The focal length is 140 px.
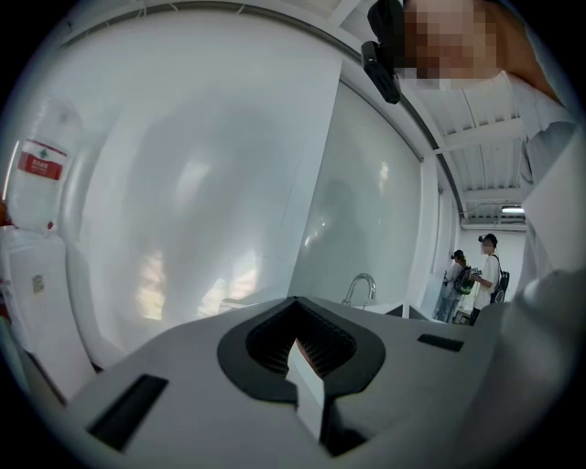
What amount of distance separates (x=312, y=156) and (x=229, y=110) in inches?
15.74

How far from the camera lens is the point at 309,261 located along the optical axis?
0.739m

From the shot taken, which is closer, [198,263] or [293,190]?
[198,263]

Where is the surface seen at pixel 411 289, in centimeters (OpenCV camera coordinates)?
(140.7, 69.6, 129.0)

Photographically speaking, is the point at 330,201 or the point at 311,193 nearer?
the point at 311,193

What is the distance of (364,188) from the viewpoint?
0.912 metres

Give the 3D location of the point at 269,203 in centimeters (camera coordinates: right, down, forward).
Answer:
(-8.9, -10.3, 49.1)

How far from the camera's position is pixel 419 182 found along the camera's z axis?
1.420 meters

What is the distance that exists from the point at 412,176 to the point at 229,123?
1.928 m

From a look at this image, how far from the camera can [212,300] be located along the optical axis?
0.416 meters

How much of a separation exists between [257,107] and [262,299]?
2.576ft

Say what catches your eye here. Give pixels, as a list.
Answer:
- white container (37,174)

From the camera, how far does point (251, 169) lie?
462 millimetres

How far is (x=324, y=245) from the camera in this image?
775 mm

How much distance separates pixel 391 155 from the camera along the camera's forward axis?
1097mm

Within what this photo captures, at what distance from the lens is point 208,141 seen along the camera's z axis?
1.300 feet

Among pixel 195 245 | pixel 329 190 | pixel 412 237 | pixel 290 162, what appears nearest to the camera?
pixel 195 245

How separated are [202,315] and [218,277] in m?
0.165
